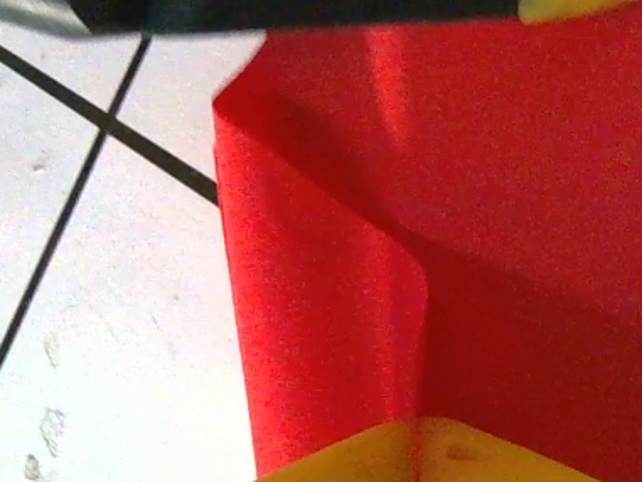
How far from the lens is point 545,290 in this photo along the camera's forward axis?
9.3cm

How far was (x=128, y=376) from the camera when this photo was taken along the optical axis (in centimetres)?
14.2

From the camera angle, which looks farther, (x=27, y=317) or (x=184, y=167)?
(x=27, y=317)

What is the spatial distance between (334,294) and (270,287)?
0.042 ft

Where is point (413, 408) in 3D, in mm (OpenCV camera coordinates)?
(14, 26, 102)

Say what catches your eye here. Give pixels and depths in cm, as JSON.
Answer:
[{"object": "sheet", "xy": [568, 171], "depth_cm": 9.4}]

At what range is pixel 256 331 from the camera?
4.76 inches

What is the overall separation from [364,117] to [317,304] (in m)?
0.033

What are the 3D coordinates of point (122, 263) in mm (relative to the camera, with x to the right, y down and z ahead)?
(-42, 5, 148)

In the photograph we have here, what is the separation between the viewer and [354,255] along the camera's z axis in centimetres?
11.3

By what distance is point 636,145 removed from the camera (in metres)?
0.088

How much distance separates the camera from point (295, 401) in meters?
0.114

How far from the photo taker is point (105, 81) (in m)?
0.162

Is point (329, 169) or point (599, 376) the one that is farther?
point (329, 169)

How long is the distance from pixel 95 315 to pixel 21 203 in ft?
0.142

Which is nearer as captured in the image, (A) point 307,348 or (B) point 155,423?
(A) point 307,348

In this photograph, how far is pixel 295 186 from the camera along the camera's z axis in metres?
0.122

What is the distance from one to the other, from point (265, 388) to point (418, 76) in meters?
0.060
